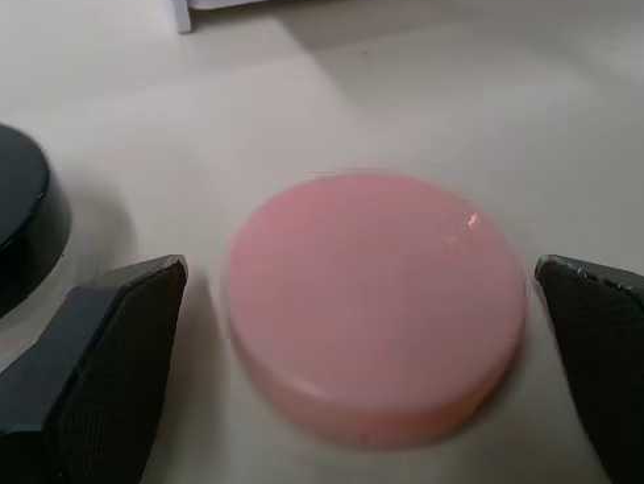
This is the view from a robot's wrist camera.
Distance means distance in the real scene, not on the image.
1. How far off is the point at (x=401, y=314) from the point at (x=181, y=245)?
about 0.053 m
2. Camera-to-point at (x=439, y=355) range?
about 0.082 m
3. Looking at this photo, what's the depth of the point at (x=411, y=16)?
about 0.196 m
